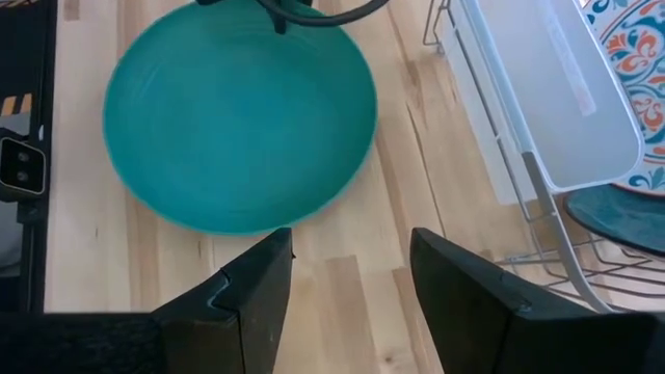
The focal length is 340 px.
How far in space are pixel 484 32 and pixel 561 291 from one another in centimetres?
24.9

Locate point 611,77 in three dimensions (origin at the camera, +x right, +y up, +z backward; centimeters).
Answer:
(17.1, 6.5, -20.4)

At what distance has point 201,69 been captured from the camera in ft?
1.121

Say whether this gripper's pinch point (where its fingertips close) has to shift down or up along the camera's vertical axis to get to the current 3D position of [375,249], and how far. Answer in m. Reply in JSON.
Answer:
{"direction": "down", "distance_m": 0.043}

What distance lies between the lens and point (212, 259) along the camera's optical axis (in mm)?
310

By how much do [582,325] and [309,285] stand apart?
27.9 cm

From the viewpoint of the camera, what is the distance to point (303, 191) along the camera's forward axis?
31.7 centimetres

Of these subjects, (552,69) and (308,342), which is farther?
(308,342)

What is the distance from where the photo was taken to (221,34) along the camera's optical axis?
1.111ft

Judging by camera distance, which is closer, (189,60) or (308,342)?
(308,342)

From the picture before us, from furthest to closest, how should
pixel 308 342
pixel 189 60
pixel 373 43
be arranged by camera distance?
pixel 373 43 → pixel 189 60 → pixel 308 342

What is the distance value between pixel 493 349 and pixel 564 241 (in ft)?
0.526

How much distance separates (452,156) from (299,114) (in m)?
0.164

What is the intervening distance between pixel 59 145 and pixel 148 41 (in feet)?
0.454

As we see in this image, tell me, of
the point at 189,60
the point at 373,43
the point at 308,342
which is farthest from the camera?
the point at 373,43

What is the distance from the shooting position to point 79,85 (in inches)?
13.96

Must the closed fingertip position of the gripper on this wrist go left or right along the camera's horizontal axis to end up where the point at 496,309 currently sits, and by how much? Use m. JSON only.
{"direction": "right", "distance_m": 0.020}

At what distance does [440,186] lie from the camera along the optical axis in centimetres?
34.2

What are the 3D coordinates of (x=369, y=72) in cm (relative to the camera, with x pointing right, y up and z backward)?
(3.6, 10.7, -32.1)

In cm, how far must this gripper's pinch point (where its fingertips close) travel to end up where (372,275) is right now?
21.7

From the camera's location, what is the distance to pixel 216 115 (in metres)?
0.339

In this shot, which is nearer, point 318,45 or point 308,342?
point 308,342

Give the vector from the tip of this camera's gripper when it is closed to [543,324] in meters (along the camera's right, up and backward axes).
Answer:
(0.022, -0.003, 0.058)

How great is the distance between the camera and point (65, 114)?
344 millimetres

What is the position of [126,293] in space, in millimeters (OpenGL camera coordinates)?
(-182, -97, -298)

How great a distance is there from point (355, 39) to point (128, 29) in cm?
25.8

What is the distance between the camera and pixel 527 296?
0.063 metres
